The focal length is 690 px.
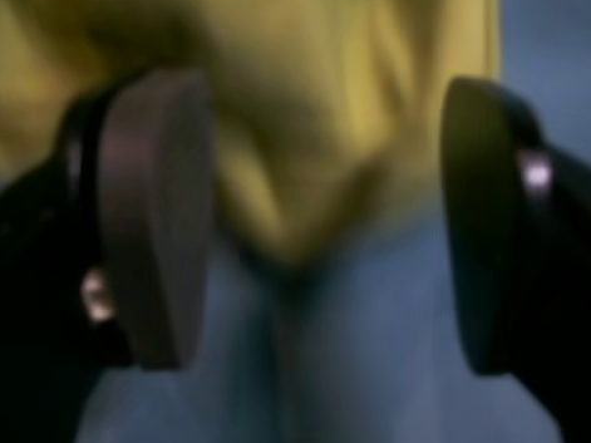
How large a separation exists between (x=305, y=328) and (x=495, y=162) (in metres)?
0.09

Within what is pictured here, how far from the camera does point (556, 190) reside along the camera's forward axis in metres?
0.08

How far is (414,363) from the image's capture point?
0.16 meters

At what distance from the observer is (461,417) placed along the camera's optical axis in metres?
0.16

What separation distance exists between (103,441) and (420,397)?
0.273ft

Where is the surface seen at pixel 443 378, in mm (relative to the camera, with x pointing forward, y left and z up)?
(160, -34, -35)

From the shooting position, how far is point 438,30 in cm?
12.9

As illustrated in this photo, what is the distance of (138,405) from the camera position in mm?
181

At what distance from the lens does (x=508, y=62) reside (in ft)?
0.49

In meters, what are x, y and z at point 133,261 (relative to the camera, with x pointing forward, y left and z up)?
(0.087, 0.020, -0.005)

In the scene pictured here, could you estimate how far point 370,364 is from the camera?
16.4cm

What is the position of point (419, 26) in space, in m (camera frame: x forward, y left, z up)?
(0.129, -0.024, 0.038)

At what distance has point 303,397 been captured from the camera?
16.9 centimetres

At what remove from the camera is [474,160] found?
9.6cm
